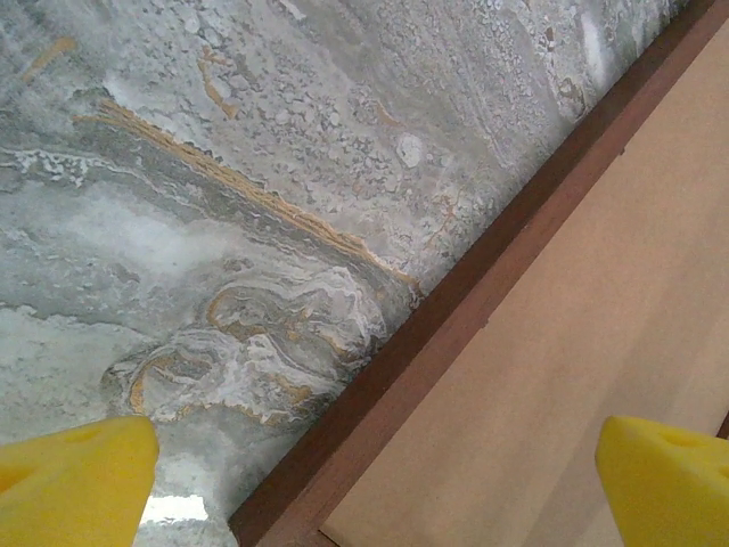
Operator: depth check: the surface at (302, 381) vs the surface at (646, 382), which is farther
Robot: the surface at (646, 382)
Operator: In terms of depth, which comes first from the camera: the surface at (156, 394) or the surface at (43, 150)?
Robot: the surface at (43, 150)
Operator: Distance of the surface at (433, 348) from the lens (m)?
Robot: 0.146 m
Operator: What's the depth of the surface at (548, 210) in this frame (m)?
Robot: 0.169 m
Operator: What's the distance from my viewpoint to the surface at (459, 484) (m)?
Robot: 0.182 m
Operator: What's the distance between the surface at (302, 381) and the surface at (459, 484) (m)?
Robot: 0.091 m
